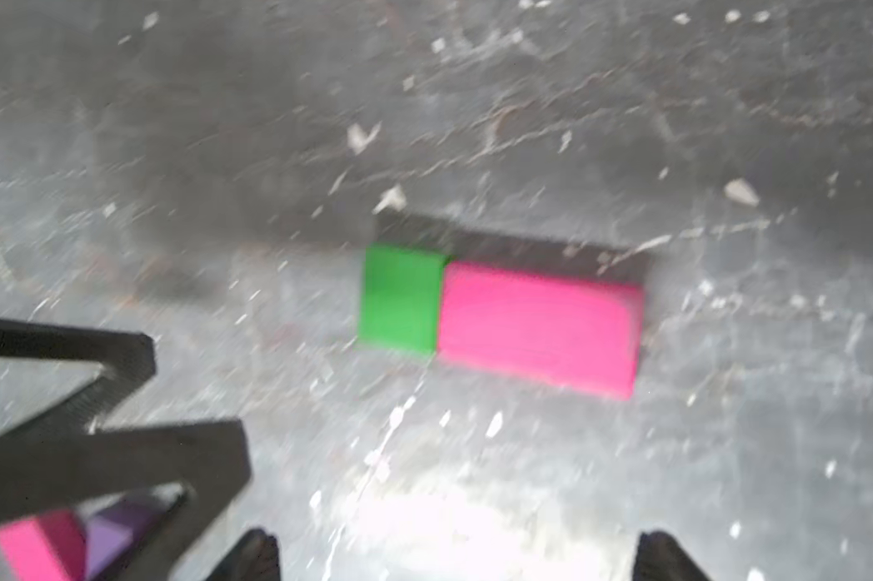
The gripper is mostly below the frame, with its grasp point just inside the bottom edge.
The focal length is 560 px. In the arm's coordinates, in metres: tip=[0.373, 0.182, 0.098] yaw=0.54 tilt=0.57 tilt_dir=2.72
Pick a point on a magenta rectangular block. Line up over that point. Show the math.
Magenta rectangular block: pixel (556, 330)
Where the gripper would land: (568, 406)
Gap right in the image: about -0.001 m
Gap up in the image: about 0.025 m
Image right, in the arm's axes = (cos(yaw), sin(yaw)) = (cos(0.54), sin(0.54)) = (0.858, 0.514)
Image up, in the arm's axes = (-sin(yaw), cos(yaw)) = (-0.514, 0.858)
Move = gap right * image right + gap up * image up = -0.001 * (0.858, 0.514) + 0.025 * (-0.514, 0.858) = (-0.014, 0.021) m
Goal = tip + move = (0.373, 0.182) + (-0.014, 0.021) = (0.359, 0.203) m
Length of the move = sqrt((-0.014)^2 + 0.021^2) = 0.025 m
Lined up before moving (within 0.02 m)? 0.025 >= 0.02, so no
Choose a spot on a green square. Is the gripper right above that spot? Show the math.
Green square: pixel (401, 305)
Where the gripper would land: (568, 406)
Gap right in the image: about -0.051 m
Gap up in the image: about 0.029 m
Image right, in the arm's axes = (cos(yaw), sin(yaw)) = (cos(0.54), sin(0.54)) = (0.858, 0.514)
Image up, in the arm's axes = (-sin(yaw), cos(yaw)) = (-0.514, 0.858)
Move = gap right * image right + gap up * image up = -0.051 * (0.858, 0.514) + 0.029 * (-0.514, 0.858) = (-0.059, -0.001) m
Goal = tip + move = (0.373, 0.182) + (-0.059, -0.001) = (0.314, 0.181) m
Length of the move = sqrt((-0.059)^2 + (-0.001)^2) = 0.059 m
Lined up (within 0.02 m)? 0.059 >= 0.02, so no
